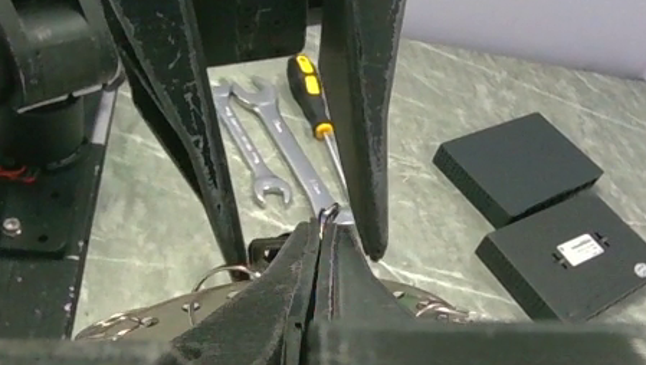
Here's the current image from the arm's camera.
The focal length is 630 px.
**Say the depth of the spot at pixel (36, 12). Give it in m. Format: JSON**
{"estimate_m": 0.381}

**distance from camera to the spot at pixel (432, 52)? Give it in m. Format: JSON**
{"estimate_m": 0.767}

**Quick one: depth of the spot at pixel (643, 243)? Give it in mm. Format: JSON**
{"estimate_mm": 572}

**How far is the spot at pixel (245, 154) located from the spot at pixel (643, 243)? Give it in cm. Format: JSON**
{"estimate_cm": 37.8}

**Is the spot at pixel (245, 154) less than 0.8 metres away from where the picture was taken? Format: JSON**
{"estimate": true}

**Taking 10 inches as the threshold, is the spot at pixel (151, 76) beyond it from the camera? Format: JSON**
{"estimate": false}

